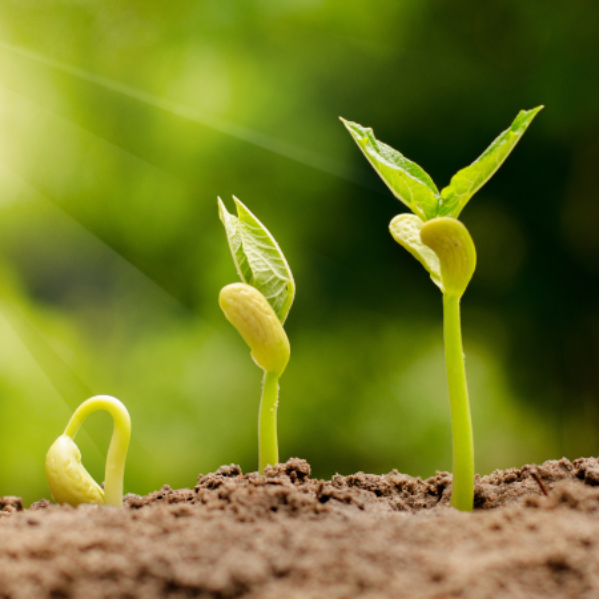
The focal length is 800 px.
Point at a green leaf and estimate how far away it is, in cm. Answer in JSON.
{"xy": [258, 258], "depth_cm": 17.2}
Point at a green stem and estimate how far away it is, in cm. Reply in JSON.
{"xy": [459, 409], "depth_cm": 15.7}
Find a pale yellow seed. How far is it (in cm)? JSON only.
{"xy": [256, 325], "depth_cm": 16.2}
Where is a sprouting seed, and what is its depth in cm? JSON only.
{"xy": [442, 258], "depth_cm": 15.4}
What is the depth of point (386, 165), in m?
0.156
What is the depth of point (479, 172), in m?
0.154
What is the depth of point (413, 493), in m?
0.178
